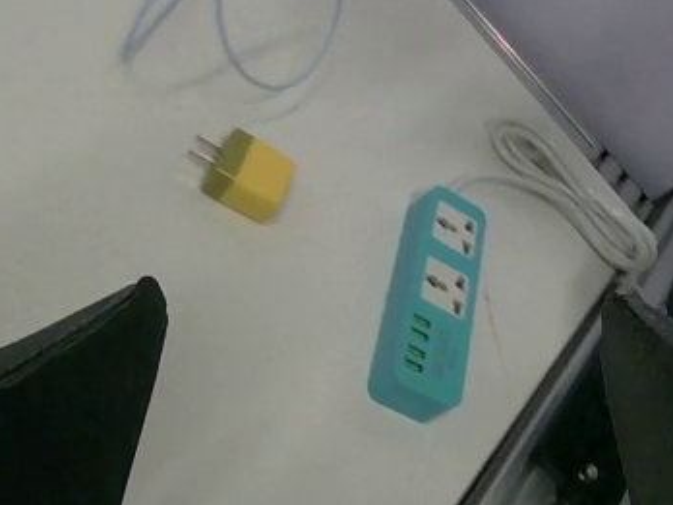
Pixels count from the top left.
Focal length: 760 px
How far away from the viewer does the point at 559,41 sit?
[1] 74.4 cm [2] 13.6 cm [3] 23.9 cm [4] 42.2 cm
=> 1
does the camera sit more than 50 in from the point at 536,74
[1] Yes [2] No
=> 2
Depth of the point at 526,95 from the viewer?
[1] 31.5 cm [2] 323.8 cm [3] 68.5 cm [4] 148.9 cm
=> 3
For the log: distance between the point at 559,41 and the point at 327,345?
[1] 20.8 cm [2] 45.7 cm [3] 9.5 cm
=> 2
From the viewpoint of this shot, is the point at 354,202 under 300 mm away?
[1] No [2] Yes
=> 1
